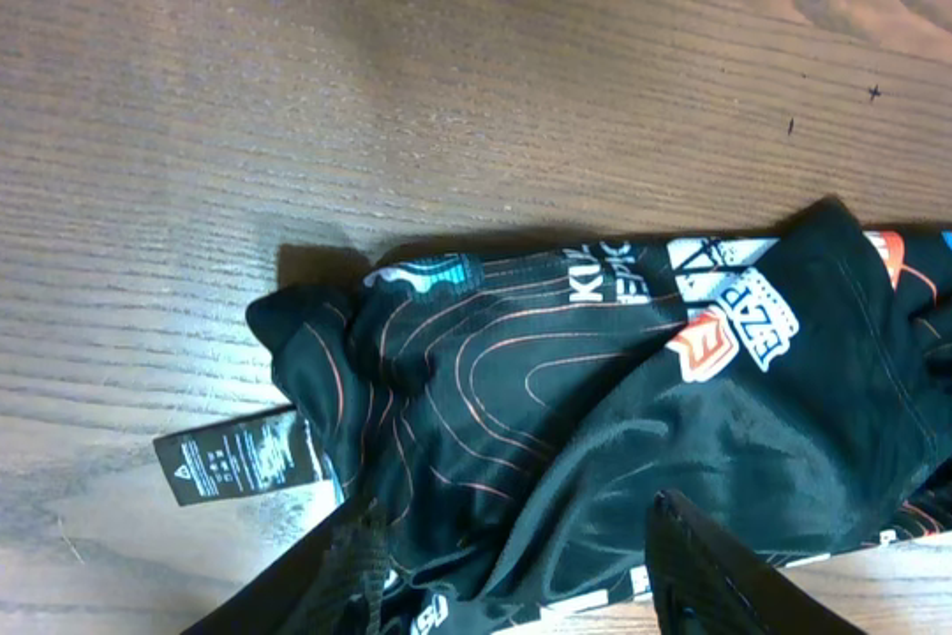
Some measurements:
required lateral move for the black cloth at (813,376) - Right.
depth of the black cloth at (813,376) - 0.225m.
